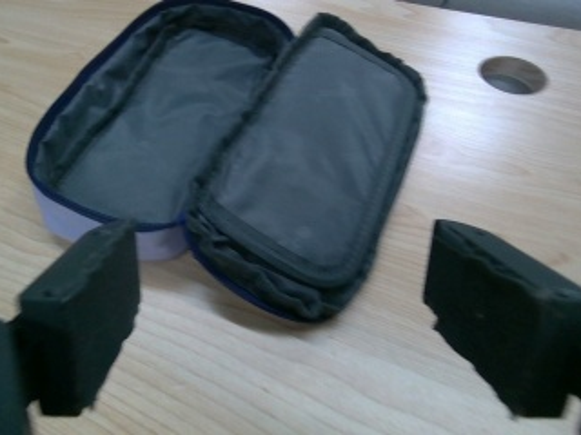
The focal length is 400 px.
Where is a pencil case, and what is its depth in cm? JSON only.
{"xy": [227, 131], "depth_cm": 21.3}
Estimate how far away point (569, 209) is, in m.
0.230
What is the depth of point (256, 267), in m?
0.184
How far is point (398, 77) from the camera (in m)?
0.277
